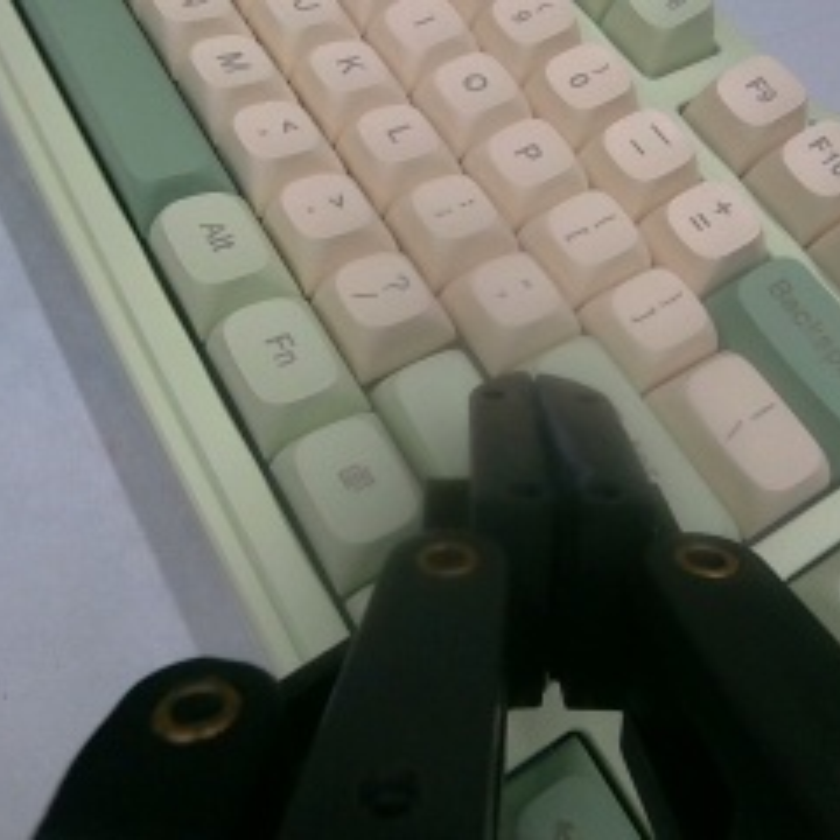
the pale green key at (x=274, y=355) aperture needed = 16mm
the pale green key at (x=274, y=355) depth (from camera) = 113mm
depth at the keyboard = 131mm
